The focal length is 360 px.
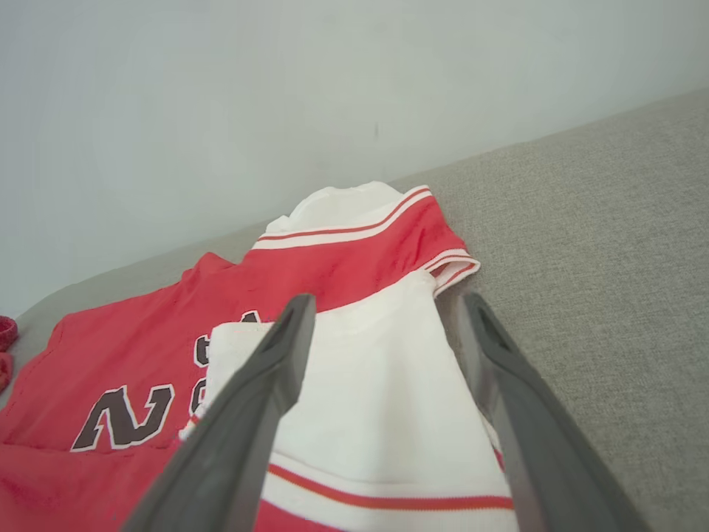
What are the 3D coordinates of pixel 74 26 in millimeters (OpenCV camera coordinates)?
(-311, -267, 420)

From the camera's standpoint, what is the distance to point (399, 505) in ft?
0.406

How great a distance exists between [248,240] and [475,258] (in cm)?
23.3

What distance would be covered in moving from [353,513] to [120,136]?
55.9 centimetres

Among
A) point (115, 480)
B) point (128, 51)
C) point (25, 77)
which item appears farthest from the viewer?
point (25, 77)

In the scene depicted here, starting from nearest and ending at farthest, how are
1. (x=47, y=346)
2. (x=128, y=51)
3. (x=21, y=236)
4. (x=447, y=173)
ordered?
(x=447, y=173) < (x=47, y=346) < (x=128, y=51) < (x=21, y=236)

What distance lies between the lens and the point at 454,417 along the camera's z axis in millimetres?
133

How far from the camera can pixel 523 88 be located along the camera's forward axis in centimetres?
37.7

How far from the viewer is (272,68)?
41.4cm

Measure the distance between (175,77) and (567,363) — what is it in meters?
0.497

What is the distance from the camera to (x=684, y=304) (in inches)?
5.42

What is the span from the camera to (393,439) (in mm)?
139

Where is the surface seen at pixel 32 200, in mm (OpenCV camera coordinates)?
(-523, -107, 631)

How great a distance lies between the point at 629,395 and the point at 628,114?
9.29 inches

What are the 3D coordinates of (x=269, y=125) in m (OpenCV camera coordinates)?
(-0.104, -0.176, 0.464)

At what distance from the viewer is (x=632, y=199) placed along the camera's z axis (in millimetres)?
188

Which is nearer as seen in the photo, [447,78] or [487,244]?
[487,244]

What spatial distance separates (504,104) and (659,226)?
278mm

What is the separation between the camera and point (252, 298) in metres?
0.239

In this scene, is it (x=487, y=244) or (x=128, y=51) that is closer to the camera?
(x=487, y=244)

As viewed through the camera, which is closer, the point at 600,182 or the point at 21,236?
the point at 600,182

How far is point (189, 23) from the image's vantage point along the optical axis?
0.395m

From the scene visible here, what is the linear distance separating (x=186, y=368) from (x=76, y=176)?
496 mm
